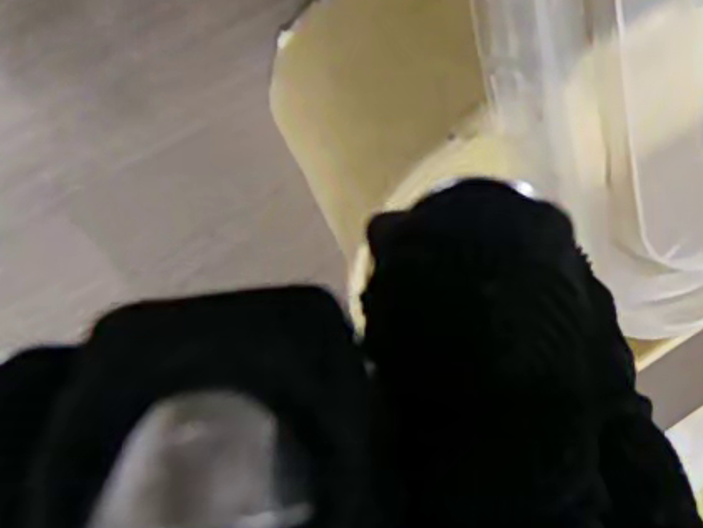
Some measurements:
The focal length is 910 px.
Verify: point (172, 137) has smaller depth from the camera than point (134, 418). no
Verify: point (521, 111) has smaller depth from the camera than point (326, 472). no
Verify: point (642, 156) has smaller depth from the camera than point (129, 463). no
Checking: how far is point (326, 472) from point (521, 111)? 9.2 cm
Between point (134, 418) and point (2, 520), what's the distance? 1.7 cm
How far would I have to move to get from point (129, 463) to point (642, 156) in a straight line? 11.7 cm
